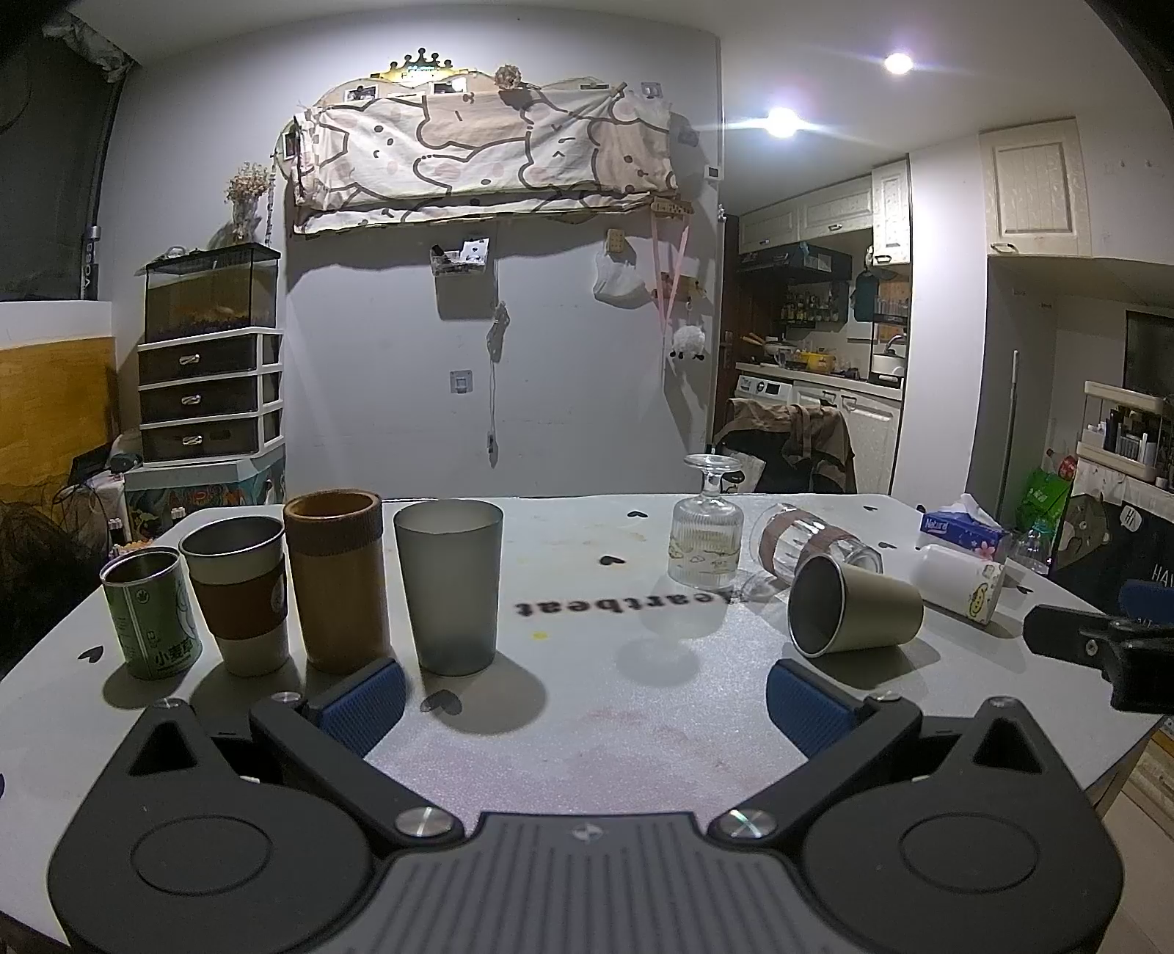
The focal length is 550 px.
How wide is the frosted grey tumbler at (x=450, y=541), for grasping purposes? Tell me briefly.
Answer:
I'd estimate 64 millimeters.
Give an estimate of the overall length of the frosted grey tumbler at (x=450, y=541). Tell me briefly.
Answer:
That's around 123 millimeters.
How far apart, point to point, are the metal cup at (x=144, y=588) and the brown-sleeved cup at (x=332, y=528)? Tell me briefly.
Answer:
Somewhere around 160 millimeters.
